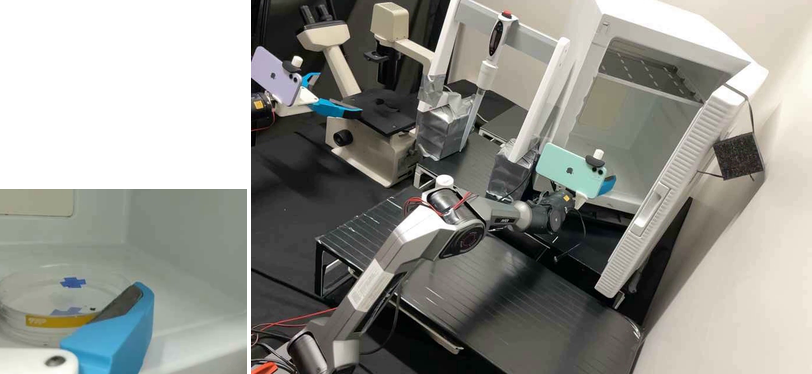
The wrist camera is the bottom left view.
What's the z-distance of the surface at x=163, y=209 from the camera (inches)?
12 in
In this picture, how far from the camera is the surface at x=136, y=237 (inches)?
14 in
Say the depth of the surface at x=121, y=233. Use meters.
0.37 m
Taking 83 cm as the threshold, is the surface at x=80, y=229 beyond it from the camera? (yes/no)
No
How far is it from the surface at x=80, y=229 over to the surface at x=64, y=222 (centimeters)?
2 cm
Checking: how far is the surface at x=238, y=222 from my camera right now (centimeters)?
21 cm
